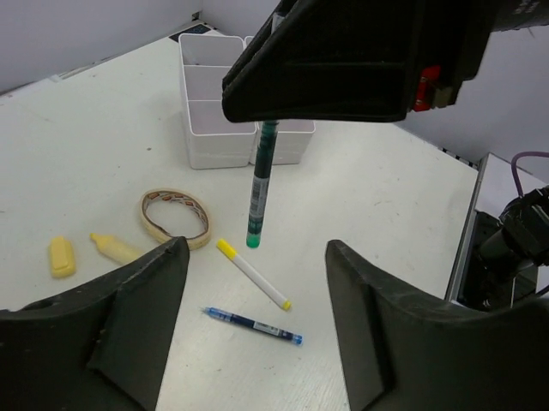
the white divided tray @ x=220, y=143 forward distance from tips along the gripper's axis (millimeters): 293
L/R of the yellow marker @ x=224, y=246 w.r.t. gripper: left
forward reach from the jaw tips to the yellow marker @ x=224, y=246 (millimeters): 156
